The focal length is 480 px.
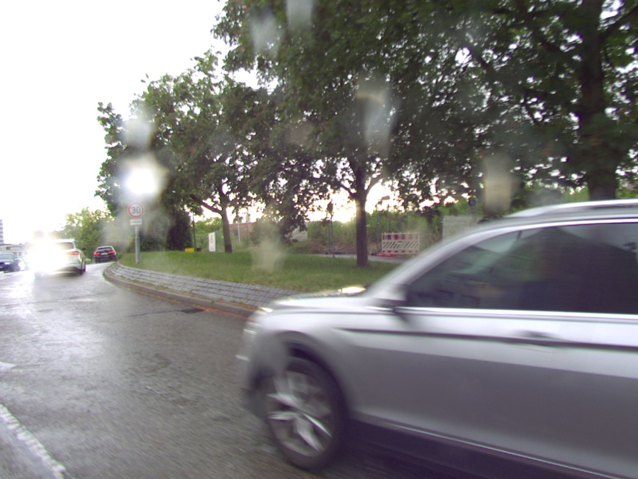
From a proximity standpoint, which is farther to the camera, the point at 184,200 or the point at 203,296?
the point at 184,200

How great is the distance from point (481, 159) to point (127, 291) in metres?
9.95

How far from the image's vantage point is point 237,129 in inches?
754

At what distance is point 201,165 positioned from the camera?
1585 centimetres

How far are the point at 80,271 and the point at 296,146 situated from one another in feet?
37.4

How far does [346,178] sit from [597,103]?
6851 millimetres

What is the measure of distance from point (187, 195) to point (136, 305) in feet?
42.5

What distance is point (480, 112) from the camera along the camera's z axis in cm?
787

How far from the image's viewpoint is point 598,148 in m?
7.23

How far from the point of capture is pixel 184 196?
2290 cm

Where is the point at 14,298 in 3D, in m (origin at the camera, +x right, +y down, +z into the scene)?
(-8.05, 1.51, 12.63)

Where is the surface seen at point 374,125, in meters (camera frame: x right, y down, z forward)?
(1.15, -2.28, 9.72)

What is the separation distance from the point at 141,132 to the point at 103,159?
12.2 feet

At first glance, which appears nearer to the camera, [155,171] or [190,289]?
[190,289]

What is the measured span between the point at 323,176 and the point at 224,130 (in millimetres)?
3880

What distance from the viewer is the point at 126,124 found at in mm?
20307

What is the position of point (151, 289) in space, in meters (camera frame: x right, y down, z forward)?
(-4.30, 1.22, 12.26)

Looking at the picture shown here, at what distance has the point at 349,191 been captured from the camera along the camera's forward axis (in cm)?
1689

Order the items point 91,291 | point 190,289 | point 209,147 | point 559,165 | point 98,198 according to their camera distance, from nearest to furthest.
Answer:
1. point 559,165
2. point 190,289
3. point 91,291
4. point 209,147
5. point 98,198

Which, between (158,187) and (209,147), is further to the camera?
(158,187)

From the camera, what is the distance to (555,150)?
23.2 ft

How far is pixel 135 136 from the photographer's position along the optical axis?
2018 centimetres

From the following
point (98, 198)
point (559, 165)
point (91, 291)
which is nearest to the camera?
point (559, 165)
